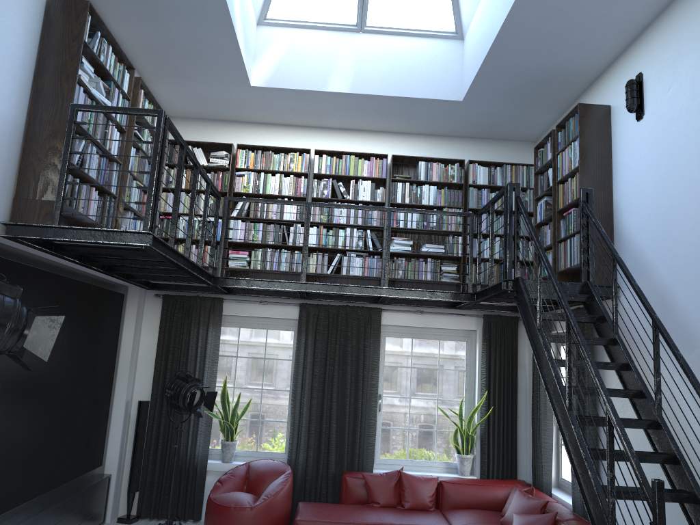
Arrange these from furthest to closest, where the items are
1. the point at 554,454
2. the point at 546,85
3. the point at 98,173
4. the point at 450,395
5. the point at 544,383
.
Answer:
the point at 450,395, the point at 554,454, the point at 546,85, the point at 98,173, the point at 544,383

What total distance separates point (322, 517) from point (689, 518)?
10.6 feet

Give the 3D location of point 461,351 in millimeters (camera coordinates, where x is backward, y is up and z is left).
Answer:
(-7062, -1315, -1303)

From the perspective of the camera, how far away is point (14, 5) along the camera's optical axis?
3.83m

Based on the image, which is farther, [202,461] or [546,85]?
[202,461]

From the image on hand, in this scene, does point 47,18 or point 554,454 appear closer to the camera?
point 47,18

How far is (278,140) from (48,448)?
4.07 metres

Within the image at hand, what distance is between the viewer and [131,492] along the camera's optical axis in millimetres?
6286

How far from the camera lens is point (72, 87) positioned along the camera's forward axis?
4109 millimetres

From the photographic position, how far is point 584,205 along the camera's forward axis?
200 inches

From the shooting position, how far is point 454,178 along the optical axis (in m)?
7.04

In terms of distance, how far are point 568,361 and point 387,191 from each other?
3.80 m

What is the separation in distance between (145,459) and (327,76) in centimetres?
453

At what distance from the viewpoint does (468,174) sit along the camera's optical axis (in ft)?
23.0

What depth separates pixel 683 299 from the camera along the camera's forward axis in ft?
13.4

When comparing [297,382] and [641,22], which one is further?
[297,382]

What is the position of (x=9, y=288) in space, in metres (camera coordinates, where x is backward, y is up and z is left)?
(-2.62, -0.22, 1.47)

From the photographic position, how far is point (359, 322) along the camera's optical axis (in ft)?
22.4

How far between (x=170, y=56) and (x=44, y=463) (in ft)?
12.3

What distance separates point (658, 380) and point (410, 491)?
305 centimetres

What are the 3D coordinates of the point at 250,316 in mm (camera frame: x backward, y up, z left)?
(-7036, -913, 1155)

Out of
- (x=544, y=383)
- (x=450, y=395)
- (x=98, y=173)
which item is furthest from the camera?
(x=450, y=395)

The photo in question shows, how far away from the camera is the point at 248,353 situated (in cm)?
697
